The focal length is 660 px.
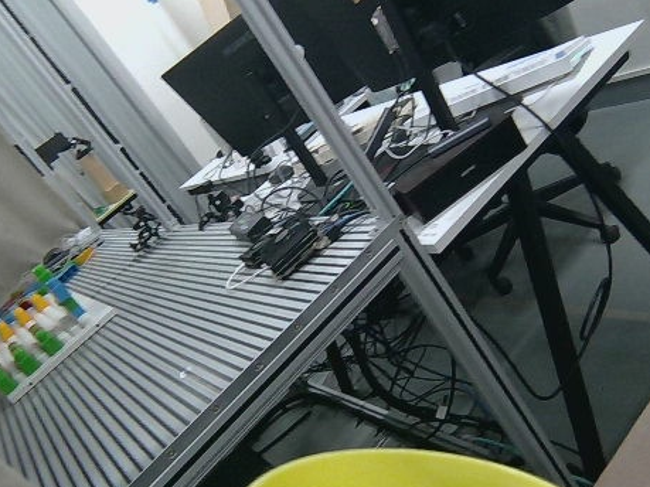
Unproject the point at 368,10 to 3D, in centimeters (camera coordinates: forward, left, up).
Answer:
(142.0, -9.4, 49.5)

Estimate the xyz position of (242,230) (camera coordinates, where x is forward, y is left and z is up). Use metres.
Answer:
(1.444, 0.178, 0.029)

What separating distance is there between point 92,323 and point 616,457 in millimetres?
1407

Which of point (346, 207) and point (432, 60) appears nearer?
point (346, 207)

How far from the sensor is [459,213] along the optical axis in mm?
1103

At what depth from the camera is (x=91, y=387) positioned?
1270mm

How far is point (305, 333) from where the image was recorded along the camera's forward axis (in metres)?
0.944

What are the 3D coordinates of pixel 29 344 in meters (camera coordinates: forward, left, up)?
(1.699, 0.753, -0.259)

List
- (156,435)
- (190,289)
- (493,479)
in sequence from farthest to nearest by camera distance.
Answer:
(190,289), (156,435), (493,479)

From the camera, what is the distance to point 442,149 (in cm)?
118.6

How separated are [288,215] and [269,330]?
462 millimetres

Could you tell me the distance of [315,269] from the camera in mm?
1081

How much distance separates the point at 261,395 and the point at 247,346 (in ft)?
0.330

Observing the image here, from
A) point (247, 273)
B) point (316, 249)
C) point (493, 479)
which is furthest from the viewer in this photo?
point (247, 273)

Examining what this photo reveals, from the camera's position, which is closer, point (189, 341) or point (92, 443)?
point (92, 443)

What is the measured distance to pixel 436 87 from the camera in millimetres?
1314

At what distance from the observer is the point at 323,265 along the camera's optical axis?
3.499ft

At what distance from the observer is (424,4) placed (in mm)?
1316

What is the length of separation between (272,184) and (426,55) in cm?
60.5

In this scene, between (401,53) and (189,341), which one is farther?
(401,53)

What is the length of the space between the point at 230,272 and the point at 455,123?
54.5cm

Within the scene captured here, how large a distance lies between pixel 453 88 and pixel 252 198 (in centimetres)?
57.8

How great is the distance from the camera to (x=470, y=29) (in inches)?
51.62
